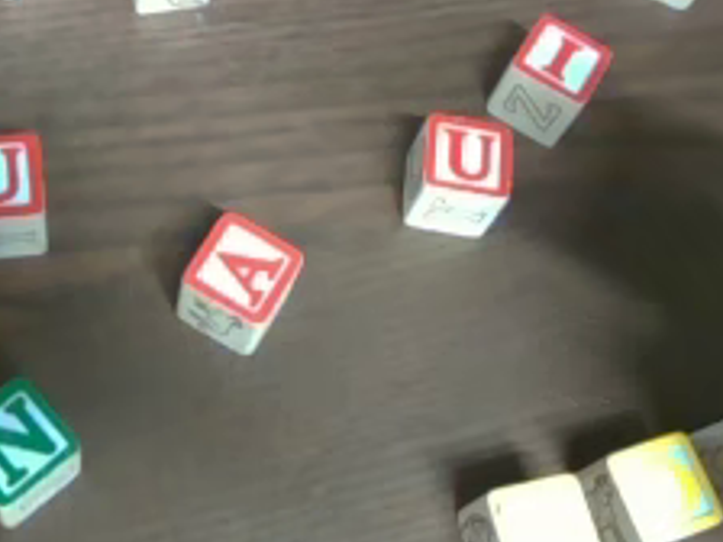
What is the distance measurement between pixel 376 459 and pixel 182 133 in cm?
13.6

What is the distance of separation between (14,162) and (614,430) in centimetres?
22.1

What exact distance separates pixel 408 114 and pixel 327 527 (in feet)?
0.53

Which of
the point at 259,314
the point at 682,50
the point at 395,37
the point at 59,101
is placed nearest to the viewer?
the point at 259,314

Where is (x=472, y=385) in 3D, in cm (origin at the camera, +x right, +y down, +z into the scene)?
(3.7, 3.9, 36.6)

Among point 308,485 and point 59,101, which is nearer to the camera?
point 308,485

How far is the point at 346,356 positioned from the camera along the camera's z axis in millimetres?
359

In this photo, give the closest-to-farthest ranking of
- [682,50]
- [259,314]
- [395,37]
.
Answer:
[259,314]
[395,37]
[682,50]

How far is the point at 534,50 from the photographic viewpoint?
39.2 centimetres

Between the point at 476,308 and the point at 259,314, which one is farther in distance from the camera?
the point at 476,308

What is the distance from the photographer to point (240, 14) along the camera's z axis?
40.8 cm

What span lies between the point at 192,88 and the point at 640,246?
0.582ft

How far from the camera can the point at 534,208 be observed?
15.82 inches

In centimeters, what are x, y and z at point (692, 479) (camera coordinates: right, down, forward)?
(10.1, 6.4, 33.7)

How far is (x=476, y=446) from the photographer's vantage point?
0.36m

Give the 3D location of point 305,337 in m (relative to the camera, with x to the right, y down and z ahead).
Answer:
(-0.020, 0.022, 0.358)

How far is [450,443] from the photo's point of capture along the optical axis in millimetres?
355

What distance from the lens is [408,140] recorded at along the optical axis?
0.40 metres

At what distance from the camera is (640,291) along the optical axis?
1.303 feet

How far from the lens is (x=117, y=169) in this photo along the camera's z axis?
0.37 metres

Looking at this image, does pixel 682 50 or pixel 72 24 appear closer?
pixel 72 24

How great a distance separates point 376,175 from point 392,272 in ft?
0.13

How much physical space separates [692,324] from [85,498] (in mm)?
225
